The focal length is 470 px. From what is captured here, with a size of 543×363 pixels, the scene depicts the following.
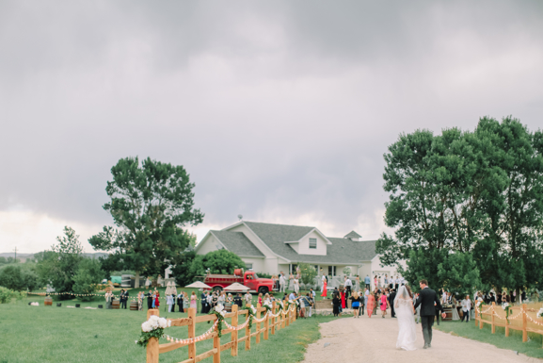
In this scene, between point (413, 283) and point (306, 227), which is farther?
point (306, 227)

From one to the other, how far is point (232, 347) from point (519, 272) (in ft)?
80.8

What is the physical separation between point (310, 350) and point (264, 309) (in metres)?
2.09

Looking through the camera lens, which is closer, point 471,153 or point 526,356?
point 526,356

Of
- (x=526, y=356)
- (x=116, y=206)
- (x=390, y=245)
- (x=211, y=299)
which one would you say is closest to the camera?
(x=526, y=356)

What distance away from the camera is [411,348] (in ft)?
41.0

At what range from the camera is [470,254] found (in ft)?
89.7

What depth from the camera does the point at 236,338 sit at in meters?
11.7

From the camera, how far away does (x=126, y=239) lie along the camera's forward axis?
4832cm

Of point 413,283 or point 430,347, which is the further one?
point 413,283

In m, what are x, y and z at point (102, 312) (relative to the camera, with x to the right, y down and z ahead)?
(-9.82, 7.59, 26.83)

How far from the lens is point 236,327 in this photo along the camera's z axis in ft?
37.8

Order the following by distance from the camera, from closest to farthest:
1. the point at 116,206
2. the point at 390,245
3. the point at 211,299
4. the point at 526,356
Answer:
the point at 526,356 < the point at 211,299 < the point at 390,245 < the point at 116,206

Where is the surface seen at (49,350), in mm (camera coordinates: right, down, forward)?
(-5746, 4359, 11947)

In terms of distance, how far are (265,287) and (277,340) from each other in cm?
2146

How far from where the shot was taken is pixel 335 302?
28923mm

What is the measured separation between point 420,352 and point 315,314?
18056mm

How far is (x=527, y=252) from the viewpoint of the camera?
30.6 meters

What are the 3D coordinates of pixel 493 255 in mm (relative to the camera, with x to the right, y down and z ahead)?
(14351, 4751, 30235)

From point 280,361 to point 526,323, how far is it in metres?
9.35

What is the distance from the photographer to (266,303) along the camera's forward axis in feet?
54.3

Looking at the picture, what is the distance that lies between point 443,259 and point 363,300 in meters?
5.63

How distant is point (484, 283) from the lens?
30.6m
